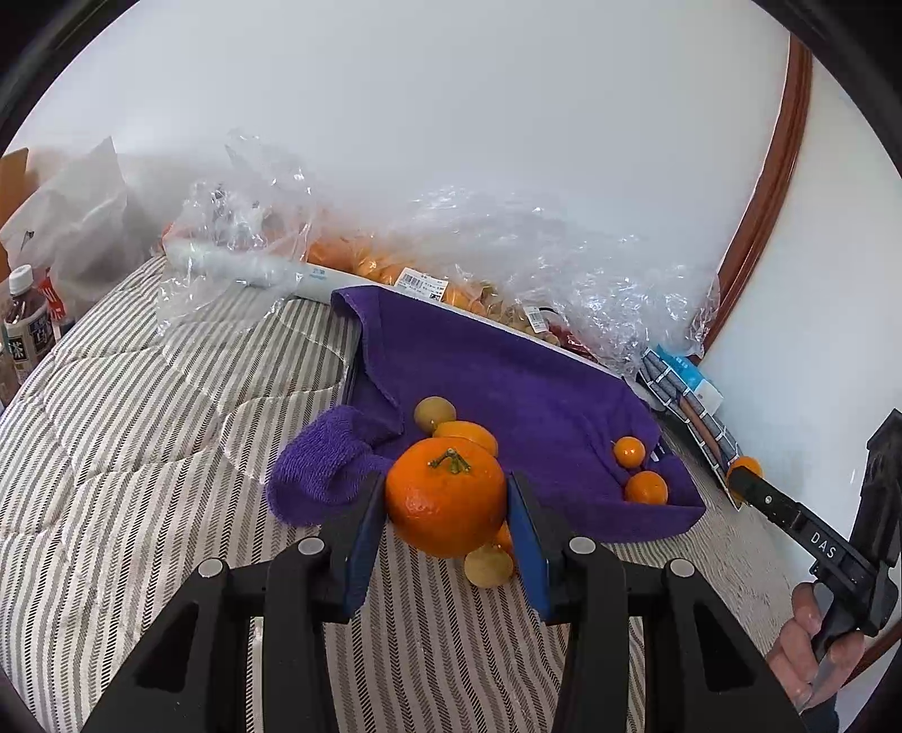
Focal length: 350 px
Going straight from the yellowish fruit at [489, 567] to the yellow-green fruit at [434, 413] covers 10.5 centimetres.
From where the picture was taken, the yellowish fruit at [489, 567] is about 15.7 centimetres away.
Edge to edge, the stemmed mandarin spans 4.0 centimetres.
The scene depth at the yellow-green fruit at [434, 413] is 22.6 centimetres.
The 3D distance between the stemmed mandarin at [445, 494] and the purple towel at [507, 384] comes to 24.1 centimetres.
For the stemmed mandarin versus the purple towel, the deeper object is the purple towel.
